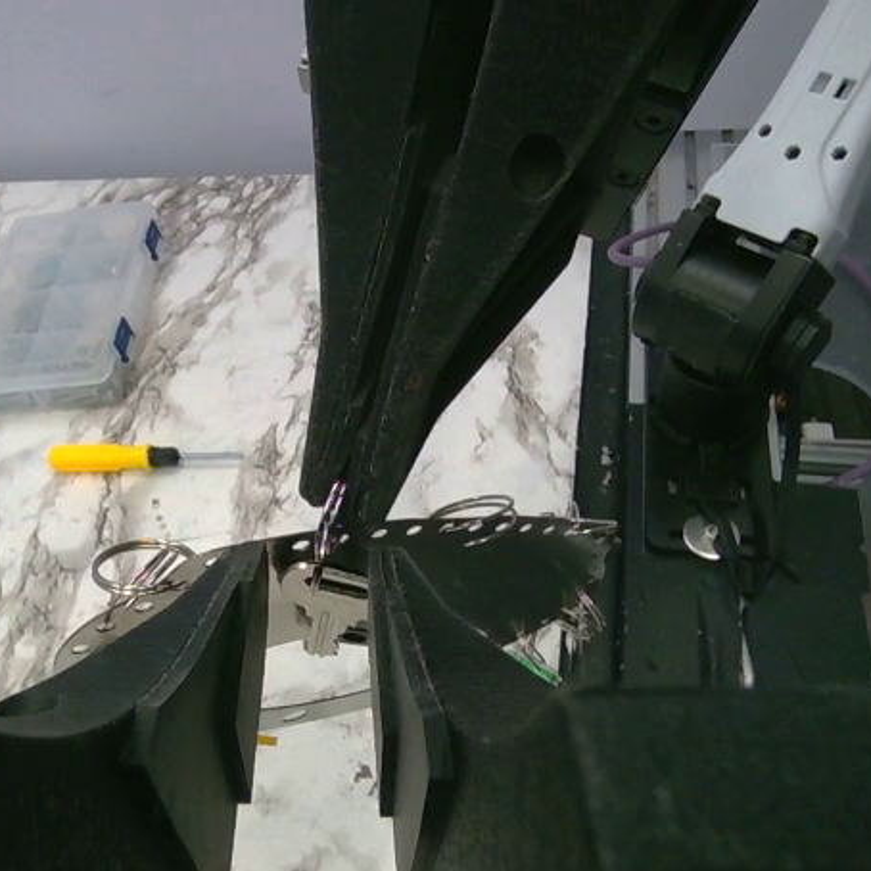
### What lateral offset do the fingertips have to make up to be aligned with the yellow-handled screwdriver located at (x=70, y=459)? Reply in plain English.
7.6 inches left, approximately.

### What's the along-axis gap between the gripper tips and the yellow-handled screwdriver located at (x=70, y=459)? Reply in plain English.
About 10.5 inches, forward only.

